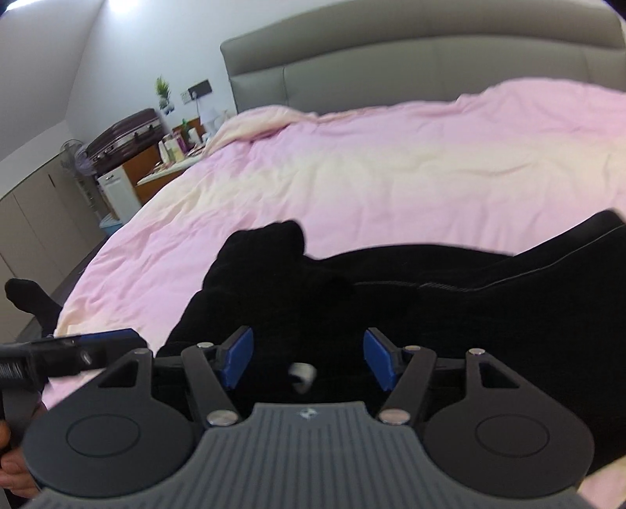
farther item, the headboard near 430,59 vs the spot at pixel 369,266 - The headboard near 430,59.
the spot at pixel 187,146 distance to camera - 1.445 m.
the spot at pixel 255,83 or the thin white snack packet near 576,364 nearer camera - No thin white snack packet in view.
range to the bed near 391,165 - 0.456 m.
